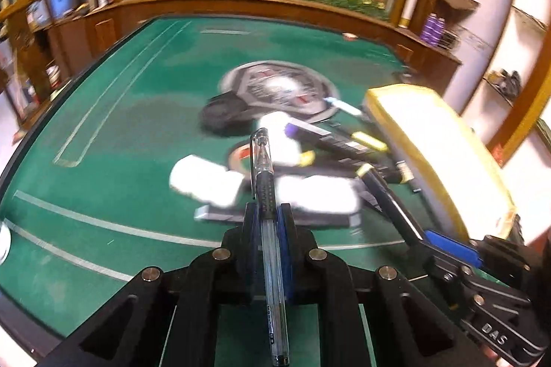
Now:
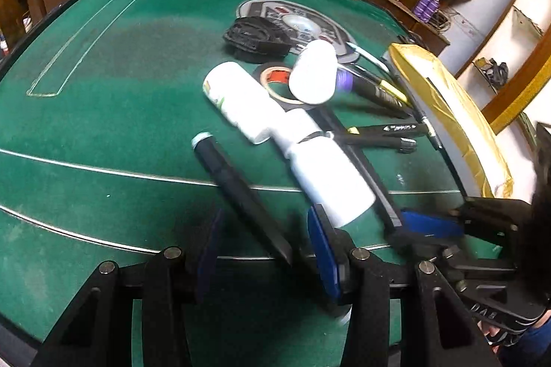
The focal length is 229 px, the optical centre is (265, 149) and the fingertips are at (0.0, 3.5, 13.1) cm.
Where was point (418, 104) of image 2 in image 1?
[396, 148]
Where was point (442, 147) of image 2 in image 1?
[420, 190]
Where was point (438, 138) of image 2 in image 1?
[416, 180]
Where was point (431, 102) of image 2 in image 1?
[404, 146]
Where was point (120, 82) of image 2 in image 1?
[126, 155]
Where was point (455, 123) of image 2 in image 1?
[427, 165]
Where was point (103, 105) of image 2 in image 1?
[112, 173]
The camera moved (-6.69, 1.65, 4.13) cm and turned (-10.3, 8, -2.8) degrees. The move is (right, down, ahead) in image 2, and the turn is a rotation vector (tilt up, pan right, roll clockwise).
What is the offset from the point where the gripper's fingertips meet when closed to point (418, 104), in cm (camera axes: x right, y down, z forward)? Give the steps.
Same point in image 1: (396, 148)
Lens distortion: too large to triangulate
Estimated depth: about 25.1 cm
Right of the camera: about 20.5 cm
Down from the camera: about -6.0 cm
Offset = (right, down, depth) - fingertips = (20.5, -6.0, 25.1) - (0.0, 3.5, 13.1) = (20.5, -9.5, 12.0) cm
Between the fingers? no
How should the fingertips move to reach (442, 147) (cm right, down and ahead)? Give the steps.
Same point in image 1: (420, 190)
Lens distortion: too large to triangulate
Estimated depth: about 23.0 cm
Right of the camera: about 22.7 cm
Down from the camera: about -0.2 cm
Offset = (right, down, depth) - fingertips = (22.7, -0.2, 23.0) - (0.0, 3.5, 13.1) = (22.7, -3.7, 9.9) cm
Between the fingers? no
